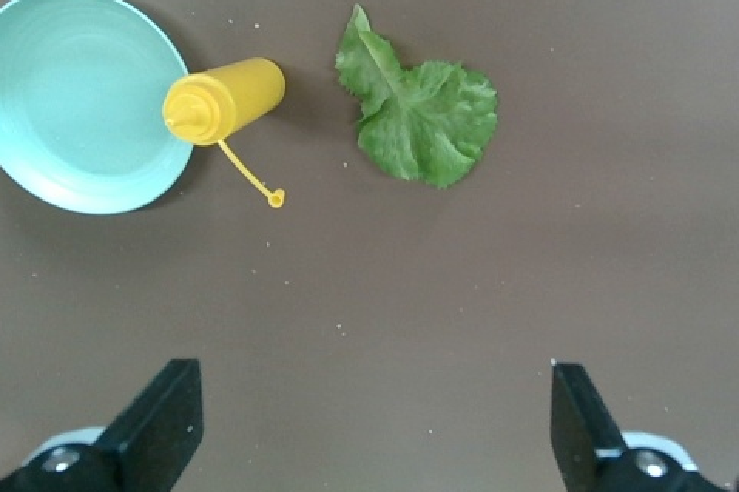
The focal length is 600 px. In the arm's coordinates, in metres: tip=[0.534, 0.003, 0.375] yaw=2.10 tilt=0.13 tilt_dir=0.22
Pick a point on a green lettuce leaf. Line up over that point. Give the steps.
Green lettuce leaf: at (420, 111)
Spot straight below the gripper: (421, 128)
Gap right in the image ~ -0.001 m
Gap up in the image ~ 0.014 m
Image right, in the arm's axes = (cos(yaw), sin(yaw)) = (cos(2.10), sin(2.10)) = (-0.505, 0.863)
Image up, in the arm's axes = (-sin(yaw), cos(yaw)) = (-0.863, -0.505)
Move = gap right * image right + gap up * image up = -0.001 * (-0.505, 0.863) + 0.014 * (-0.863, -0.505) = (-0.012, -0.008) m
New position = tip + move = (0.534, 0.003) + (-0.012, -0.008) = (0.522, -0.005) m
Distance to move = sqrt((-0.012)**2 + (-0.008)**2) = 0.014 m
Lined up before the move (within 0.02 m)? 0.014 < 0.02, so yes
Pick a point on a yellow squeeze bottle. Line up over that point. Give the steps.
Yellow squeeze bottle: at (226, 102)
Spot straight below the gripper: (421, 128)
Gap right in the image ~ -0.124 m
Gap up in the image ~ 0.041 m
Image right, in the arm's axes = (cos(yaw), sin(yaw)) = (cos(2.10), sin(2.10)) = (-0.505, 0.863)
Image up, in the arm's axes = (-sin(yaw), cos(yaw)) = (-0.863, -0.505)
Move = gap right * image right + gap up * image up = -0.124 * (-0.505, 0.863) + 0.041 * (-0.863, -0.505) = (0.027, -0.128) m
New position = tip + move = (0.534, 0.003) + (0.027, -0.128) = (0.561, -0.125) m
Distance to move = sqrt(0.027**2 + (-0.128)**2) = 0.131 m
Lined up before the move (within 0.02 m)? 0.131 >= 0.02, so no
